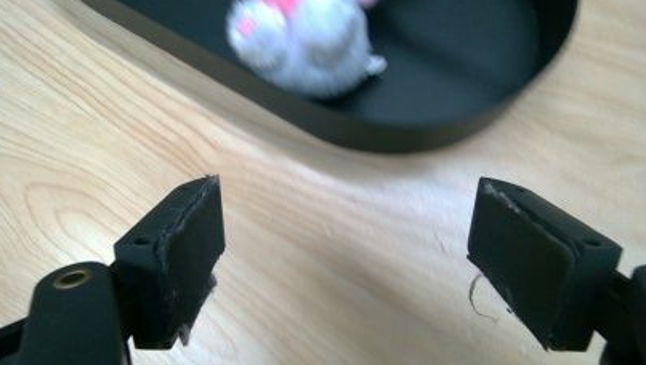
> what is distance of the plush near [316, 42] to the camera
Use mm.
Depth: 128 mm.
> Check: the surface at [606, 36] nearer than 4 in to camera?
no
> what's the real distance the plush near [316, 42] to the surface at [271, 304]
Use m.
Best guess: 0.103 m.
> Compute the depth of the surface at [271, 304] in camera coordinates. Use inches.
It's roughly 5.5 in from the lens.
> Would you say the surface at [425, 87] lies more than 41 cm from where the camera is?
no
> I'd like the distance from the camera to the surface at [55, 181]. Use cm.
It's about 16.0 cm away.
